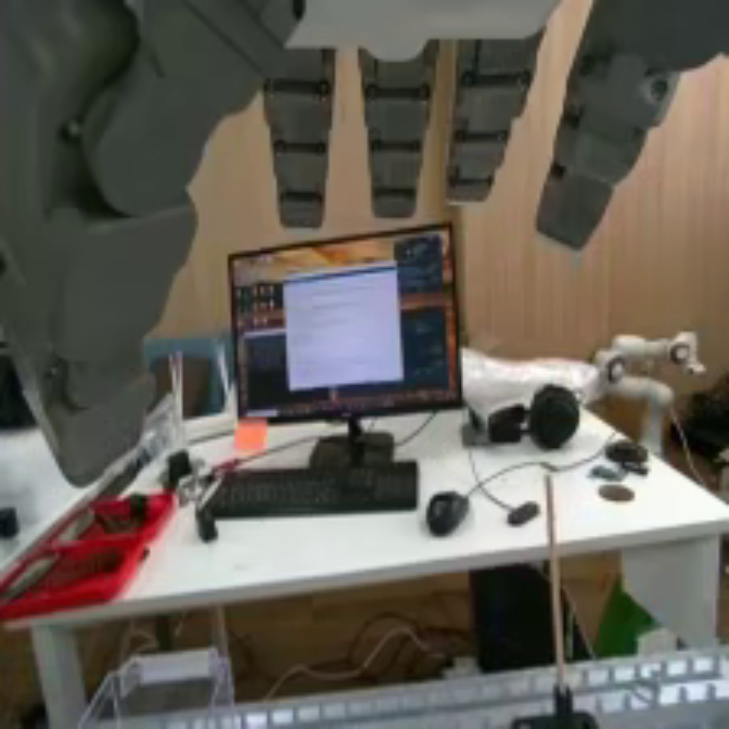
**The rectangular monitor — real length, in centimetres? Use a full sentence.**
Measured along its longest side, the rectangular monitor is about 53.4 cm.

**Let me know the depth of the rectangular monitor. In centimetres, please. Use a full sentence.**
Looking through the camera, the rectangular monitor is about 106.3 cm away.

